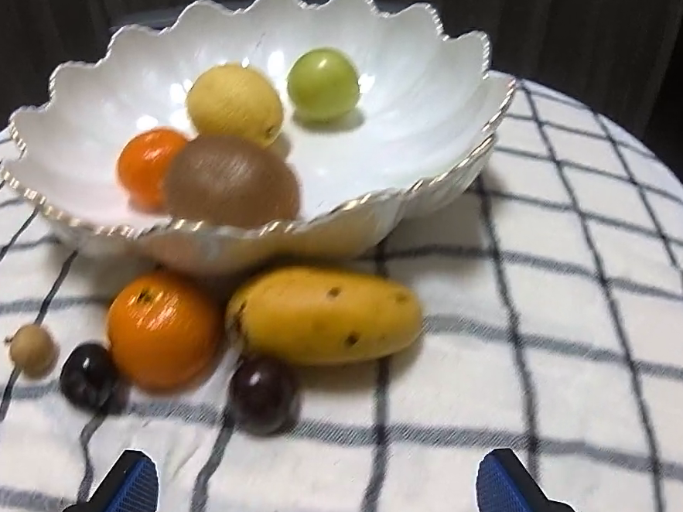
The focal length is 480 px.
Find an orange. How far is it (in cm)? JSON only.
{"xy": [164, 327], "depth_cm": 17.7}
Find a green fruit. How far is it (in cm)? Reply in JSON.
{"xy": [323, 83], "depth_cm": 26.6}
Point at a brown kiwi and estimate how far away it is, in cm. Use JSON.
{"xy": [220, 181], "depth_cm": 19.6}
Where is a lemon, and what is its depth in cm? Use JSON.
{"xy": [233, 100], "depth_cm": 23.9}
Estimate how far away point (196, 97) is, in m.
0.246
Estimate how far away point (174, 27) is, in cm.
31.2
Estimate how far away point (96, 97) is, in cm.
28.5
